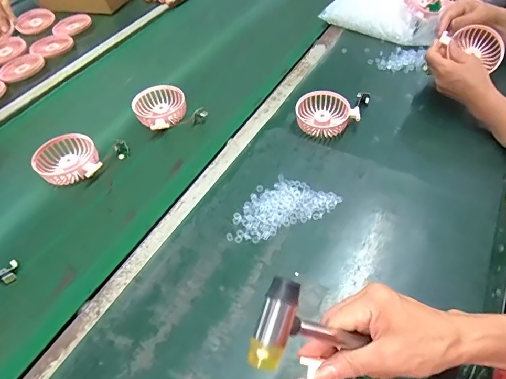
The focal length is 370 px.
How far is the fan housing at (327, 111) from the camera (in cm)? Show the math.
Opposite edges: (295, 112), (360, 117)
True size: about 11.2 cm
Size in the image = sqrt((360 - 295)^2 + (117 - 112)^2) = 65 px
Depth = focal length * true size / size in the image = 370 * 11.2 / 65 = 63.8 cm
